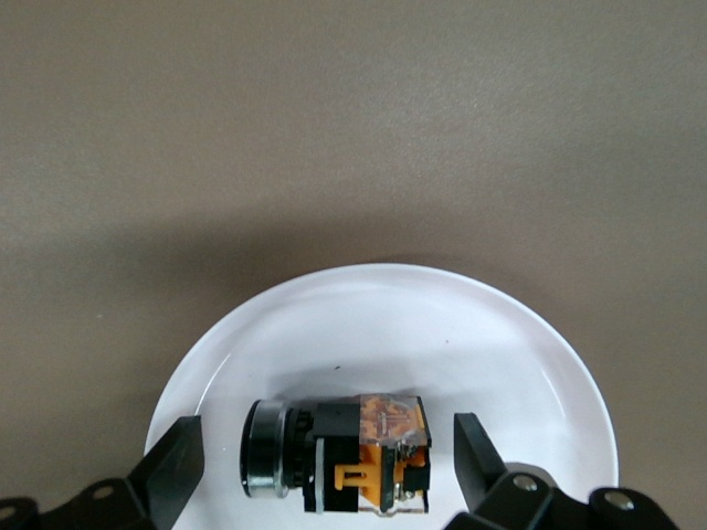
Question: What is the remaining forward travel for the fingers to reach the plate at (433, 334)?
Answer: I'd say 9 mm.

Question: Where does the plate sit, left or right, with respect to the gripper?
Answer: Right, I think.

Question: To aim at the plate, must I shift up or down in what my camera sees?
Answer: Up, in its own frame.

